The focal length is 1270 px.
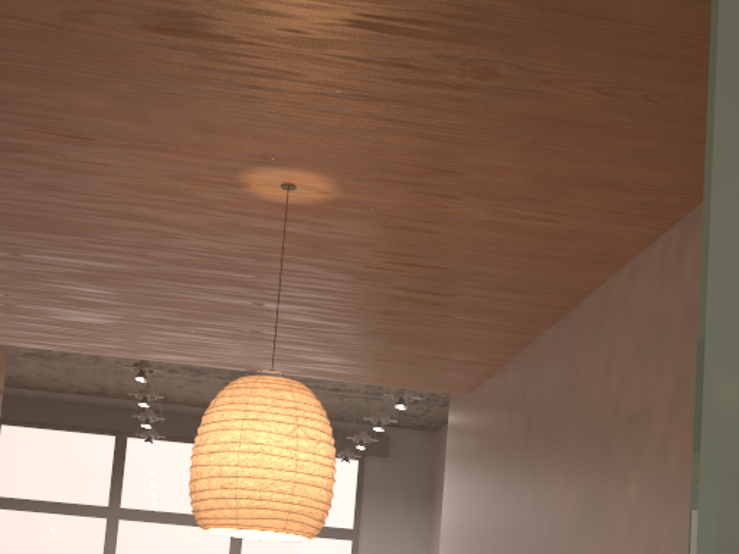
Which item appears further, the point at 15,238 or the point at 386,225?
the point at 15,238

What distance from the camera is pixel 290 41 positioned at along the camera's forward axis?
9.70 feet

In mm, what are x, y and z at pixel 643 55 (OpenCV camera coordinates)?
(599, -477, 2890)

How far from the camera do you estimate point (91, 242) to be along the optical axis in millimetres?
4490

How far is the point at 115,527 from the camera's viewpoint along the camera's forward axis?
10242 mm

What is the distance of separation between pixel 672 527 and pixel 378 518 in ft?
23.8

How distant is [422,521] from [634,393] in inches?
271

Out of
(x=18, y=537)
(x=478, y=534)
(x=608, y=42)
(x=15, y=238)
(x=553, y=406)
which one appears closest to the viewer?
(x=608, y=42)

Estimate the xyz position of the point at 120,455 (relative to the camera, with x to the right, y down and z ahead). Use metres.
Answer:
(-2.06, 1.47, 10.41)

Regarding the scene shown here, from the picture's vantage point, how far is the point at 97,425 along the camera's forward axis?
10419 millimetres

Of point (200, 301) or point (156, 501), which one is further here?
point (156, 501)

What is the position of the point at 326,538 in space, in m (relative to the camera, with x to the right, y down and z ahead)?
(-0.36, 2.19, 10.48)

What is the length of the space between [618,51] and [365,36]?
554mm

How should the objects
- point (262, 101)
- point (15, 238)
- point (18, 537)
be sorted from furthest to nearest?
point (18, 537) > point (15, 238) > point (262, 101)

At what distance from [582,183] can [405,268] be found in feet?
3.32

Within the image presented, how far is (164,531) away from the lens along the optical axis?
10.3 metres

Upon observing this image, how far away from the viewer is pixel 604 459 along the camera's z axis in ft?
13.8

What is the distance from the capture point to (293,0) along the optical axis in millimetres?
2788

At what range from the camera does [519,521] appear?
514cm

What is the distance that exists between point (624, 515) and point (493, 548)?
1.66 m

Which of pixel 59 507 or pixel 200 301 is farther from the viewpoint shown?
pixel 59 507

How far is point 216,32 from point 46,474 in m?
7.98

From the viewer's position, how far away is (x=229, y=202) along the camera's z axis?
3.99 metres
